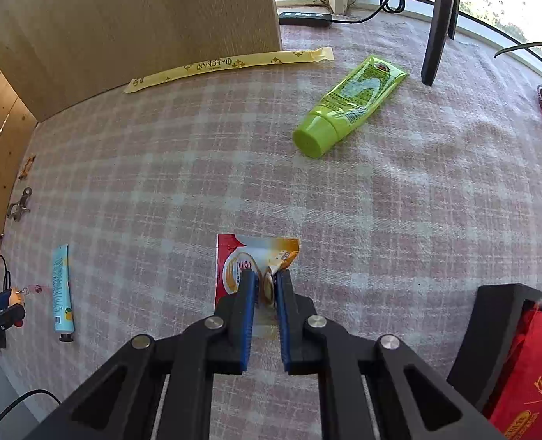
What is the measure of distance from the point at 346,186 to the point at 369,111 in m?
0.071

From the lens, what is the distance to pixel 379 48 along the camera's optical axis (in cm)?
20.4

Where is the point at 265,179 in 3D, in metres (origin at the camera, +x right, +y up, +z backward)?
(-0.004, 0.032, -0.186)

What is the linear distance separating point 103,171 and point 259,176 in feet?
0.623

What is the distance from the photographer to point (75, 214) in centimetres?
22.1

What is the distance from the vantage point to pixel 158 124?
225 millimetres

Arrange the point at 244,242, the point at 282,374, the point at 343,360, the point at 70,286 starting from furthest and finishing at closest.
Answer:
the point at 70,286, the point at 282,374, the point at 244,242, the point at 343,360

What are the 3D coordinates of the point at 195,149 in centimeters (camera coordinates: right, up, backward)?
(-6.9, 6.5, -20.6)

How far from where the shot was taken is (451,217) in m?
0.151

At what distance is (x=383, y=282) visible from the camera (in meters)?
0.152

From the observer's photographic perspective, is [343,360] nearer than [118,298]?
Yes

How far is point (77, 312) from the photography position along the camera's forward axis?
188mm

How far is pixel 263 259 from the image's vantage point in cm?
12.2

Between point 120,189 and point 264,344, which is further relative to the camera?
point 120,189

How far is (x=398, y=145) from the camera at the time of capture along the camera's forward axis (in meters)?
0.174

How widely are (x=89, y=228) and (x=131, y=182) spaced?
76 mm

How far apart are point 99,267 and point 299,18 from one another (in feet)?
1.218

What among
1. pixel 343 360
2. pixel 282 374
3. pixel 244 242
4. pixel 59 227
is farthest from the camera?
pixel 59 227

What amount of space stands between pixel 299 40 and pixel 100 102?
30.4 cm

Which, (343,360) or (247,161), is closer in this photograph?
(343,360)

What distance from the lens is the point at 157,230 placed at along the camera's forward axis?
0.192 m

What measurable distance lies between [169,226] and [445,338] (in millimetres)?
242

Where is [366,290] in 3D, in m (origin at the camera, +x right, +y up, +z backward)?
(0.066, -0.049, -0.153)
